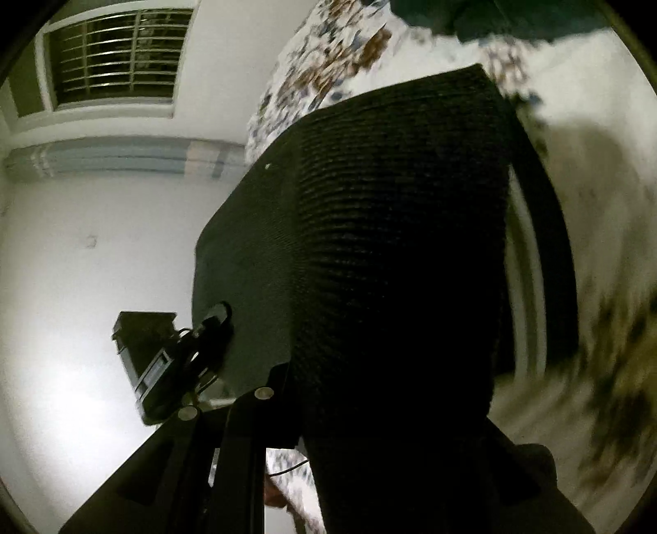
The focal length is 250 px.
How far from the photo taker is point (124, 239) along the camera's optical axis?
4.570 feet

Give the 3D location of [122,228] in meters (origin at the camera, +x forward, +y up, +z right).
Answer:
(1.384, 0.364, -1.547)

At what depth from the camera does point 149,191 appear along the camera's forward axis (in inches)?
59.56

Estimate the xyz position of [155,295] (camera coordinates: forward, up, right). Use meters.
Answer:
(1.511, -0.144, -1.264)

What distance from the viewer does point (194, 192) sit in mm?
1735

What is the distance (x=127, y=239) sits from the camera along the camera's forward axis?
1405 mm

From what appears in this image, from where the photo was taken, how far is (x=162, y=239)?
157.4 centimetres

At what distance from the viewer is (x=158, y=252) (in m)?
1.547

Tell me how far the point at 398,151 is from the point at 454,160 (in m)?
0.016

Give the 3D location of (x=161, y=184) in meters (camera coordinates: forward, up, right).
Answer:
(1.571, 0.738, -1.336)

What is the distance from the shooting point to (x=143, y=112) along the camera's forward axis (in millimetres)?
978

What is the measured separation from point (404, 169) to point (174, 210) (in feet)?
6.757

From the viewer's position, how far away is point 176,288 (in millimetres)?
1605

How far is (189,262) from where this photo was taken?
5.492ft
